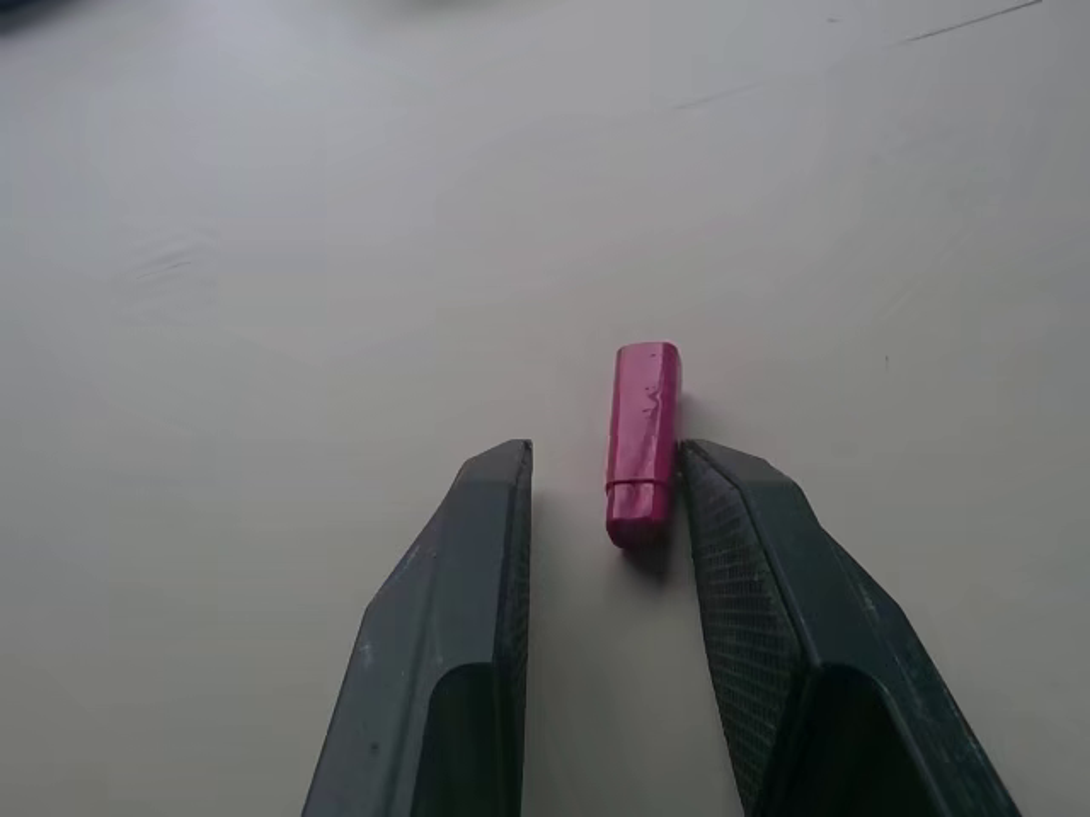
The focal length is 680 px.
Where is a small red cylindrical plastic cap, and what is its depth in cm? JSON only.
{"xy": [644, 441], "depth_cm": 10.2}
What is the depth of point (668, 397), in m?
0.10
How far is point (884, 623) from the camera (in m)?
0.06
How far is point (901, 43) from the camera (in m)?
0.16
